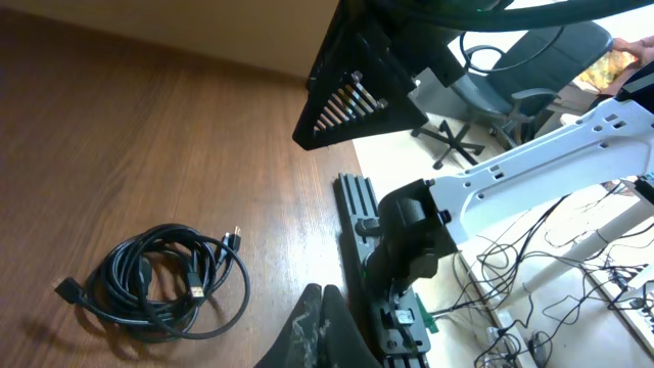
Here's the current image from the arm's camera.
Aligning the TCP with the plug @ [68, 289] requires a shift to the left.
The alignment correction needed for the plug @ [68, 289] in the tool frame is 0.238 m left and 0.148 m down.
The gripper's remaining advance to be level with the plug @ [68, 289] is 0.157 m.
